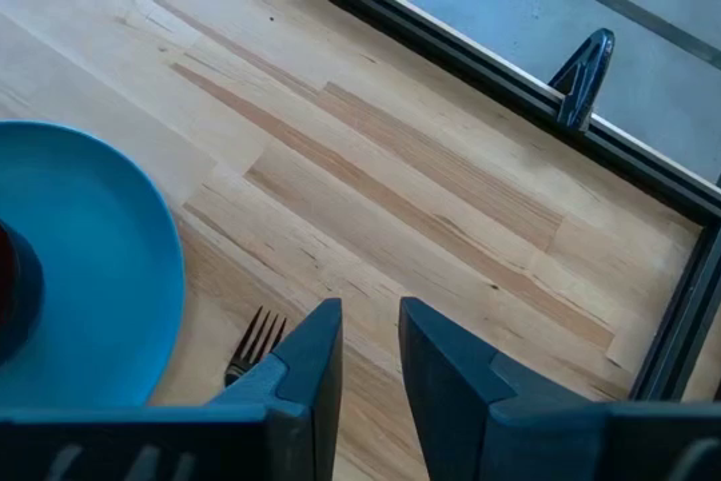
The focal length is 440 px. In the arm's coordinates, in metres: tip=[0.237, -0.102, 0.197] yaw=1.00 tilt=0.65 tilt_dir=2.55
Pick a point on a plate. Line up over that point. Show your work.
Plate: pixel (31, 171)
Where the gripper would land: (343, 354)
Gap right in the picture ≈ -0.248 m
Gap up in the picture ≈ 0.139 m
Picture right, in the arm's axes = (cos(yaw), sin(yaw)) = (cos(1.00), sin(1.00)) = (0.540, 0.841)
Picture up, in the arm's axes = (-sin(yaw), cos(yaw)) = (-0.841, 0.540)
Move = gap right × picture right + gap up × picture up = -0.248 × (0.540, 0.841) + 0.139 × (-0.841, 0.540) = (-0.251, -0.134) m
Target = tip + move = (0.237, -0.102) + (-0.251, -0.134) = (-0.014, -0.236) m
Distance to move = √((-0.251)² + (-0.134)²) = 0.285 m
Lined up to begin with (within 0.02 m)? 0.285 ≥ 0.02, so no
